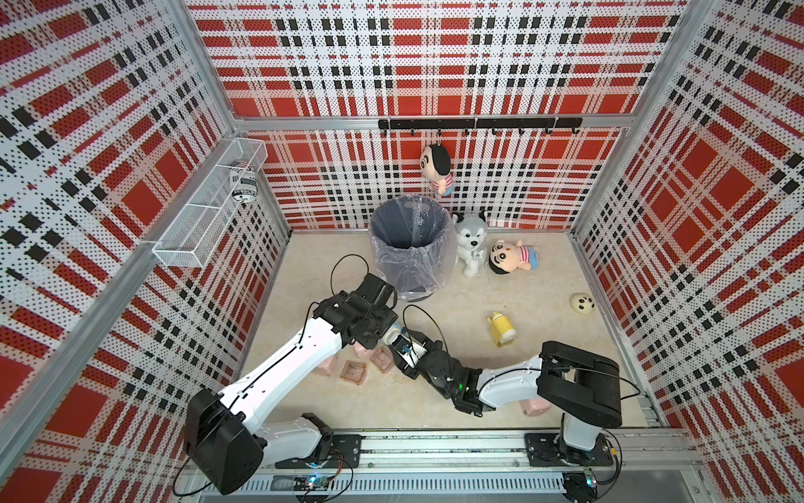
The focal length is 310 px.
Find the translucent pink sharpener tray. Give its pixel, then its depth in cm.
(354, 372), 87.9 cm
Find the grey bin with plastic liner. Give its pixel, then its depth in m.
(413, 238), 0.990 m
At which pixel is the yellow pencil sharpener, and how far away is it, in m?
(503, 330), 0.882 m
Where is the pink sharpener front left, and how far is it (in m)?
(326, 367), 0.824 m
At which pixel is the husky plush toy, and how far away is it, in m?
(471, 229), 0.970 m
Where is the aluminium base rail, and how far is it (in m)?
(384, 465), 0.743 m
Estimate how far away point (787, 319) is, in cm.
56.3
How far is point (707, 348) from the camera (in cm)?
71.8
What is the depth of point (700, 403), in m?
0.741
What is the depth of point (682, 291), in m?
0.785
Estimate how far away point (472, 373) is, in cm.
67.4
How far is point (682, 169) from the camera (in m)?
0.781
